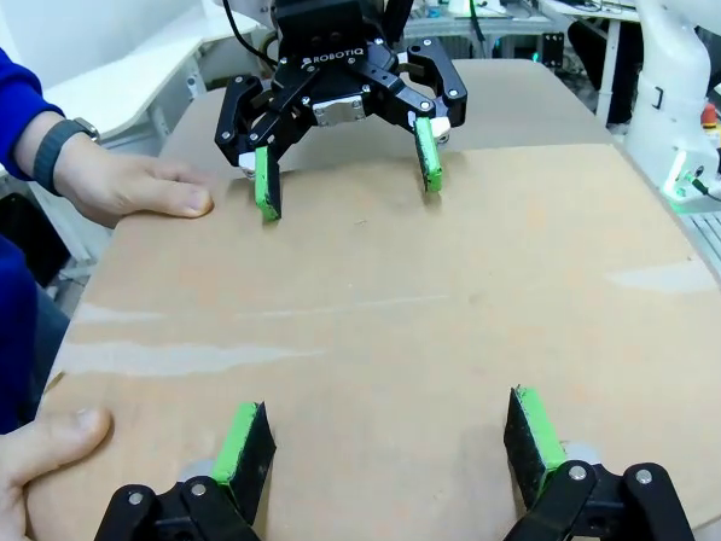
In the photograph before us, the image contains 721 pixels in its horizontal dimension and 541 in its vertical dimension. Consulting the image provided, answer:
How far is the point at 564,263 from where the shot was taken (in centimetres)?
18.7

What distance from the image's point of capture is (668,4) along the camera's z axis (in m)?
0.399

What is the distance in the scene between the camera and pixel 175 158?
21.04 inches

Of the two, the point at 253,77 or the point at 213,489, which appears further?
the point at 253,77

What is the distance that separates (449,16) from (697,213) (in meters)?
1.151

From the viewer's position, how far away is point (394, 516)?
0.122 metres

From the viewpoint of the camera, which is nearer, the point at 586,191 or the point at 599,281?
the point at 599,281

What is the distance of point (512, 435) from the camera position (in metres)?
0.125

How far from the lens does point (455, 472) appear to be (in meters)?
0.130

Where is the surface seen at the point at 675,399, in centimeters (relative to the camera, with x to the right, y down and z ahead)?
(12.1, 4.9, 13.1)

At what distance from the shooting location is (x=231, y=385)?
162 millimetres

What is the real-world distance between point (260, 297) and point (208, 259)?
0.170 feet

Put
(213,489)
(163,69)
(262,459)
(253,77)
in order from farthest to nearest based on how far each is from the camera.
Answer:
(163,69)
(253,77)
(262,459)
(213,489)

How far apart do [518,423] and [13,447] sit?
7.66 inches

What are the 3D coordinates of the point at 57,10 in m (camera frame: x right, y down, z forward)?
(-1.254, -1.090, 1.262)

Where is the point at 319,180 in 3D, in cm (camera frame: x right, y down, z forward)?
(-2.6, -5.7, 27.2)

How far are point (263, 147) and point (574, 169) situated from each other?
0.609 ft

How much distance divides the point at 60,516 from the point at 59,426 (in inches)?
1.45

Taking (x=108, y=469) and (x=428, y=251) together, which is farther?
(x=428, y=251)

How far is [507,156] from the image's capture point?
0.883ft

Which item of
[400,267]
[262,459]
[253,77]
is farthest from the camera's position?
[253,77]

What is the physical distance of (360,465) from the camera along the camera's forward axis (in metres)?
0.135

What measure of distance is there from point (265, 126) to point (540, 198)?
0.161 meters
